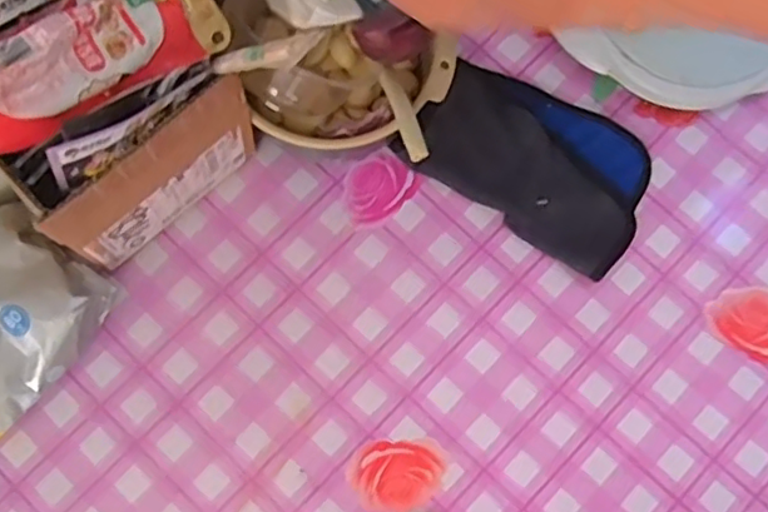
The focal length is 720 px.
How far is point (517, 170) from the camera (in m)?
0.548
